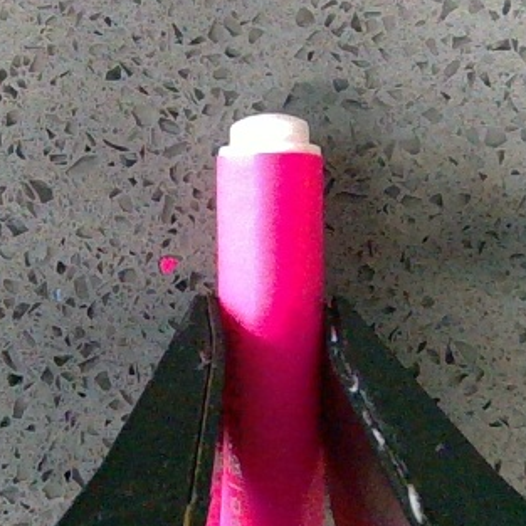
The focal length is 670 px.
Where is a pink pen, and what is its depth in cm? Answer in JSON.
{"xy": [268, 506], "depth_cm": 8.6}
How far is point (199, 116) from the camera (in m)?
0.106
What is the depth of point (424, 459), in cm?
6.6
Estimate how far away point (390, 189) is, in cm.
10.4
